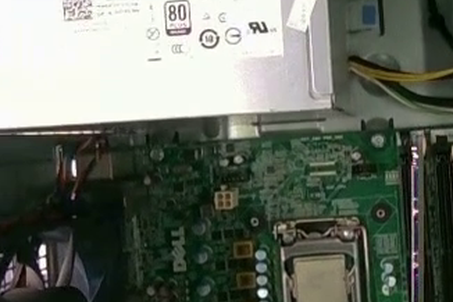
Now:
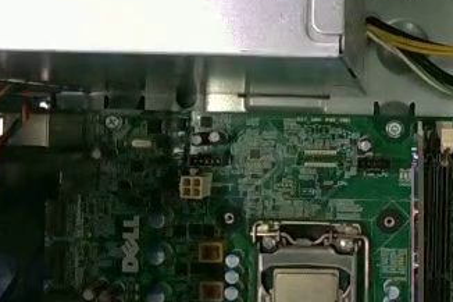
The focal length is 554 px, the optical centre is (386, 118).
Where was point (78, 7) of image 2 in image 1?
[164, 91]
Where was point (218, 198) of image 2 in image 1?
[245, 207]
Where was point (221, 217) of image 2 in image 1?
[248, 222]
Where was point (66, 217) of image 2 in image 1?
[127, 232]
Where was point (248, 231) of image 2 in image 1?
[270, 231]
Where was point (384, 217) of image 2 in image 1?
[376, 210]
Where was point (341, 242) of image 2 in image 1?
[344, 233]
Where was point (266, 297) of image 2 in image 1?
[289, 280]
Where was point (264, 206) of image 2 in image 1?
[281, 210]
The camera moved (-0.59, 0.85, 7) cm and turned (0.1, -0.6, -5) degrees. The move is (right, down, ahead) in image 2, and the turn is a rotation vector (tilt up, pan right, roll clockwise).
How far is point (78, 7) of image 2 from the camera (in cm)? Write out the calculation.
Same point in image 1: (164, 91)
Lens distortion: small
Without the rotation = (164, 91) rotated by (-0.1, 0.6, 5) degrees = (174, 73)
Disparity in x = 174 - 78 = 96 px
Pixels from centre = 174 - 386 = -212 px
Depth = (focal length × move right - pixels from centre × move ahead) / disparity = (554 × (-0.59) - (-212) × 7) / 96 = (-326.86 - (-1484)) / 96 = 1157.14 / 96 = 12.1 cm
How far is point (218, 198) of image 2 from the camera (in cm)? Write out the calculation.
Same point in image 1: (245, 207)
Lens distortion: small
Without the rotation = (245, 207) rotated by (-0.1, 0.6, 5) degrees = (244, 195)
Disparity in x = 244 - 218 = 26 px
Pixels from centre = 244 - 386 = -142 px
Depth = (focal length × move right - pixels from centre × move ahead) / disparity = (554 × (-0.59) - (-142) × 7) / 26 = (-326.86 - (-994)) / 26 = 667.14 / 26 = 25.7 cm
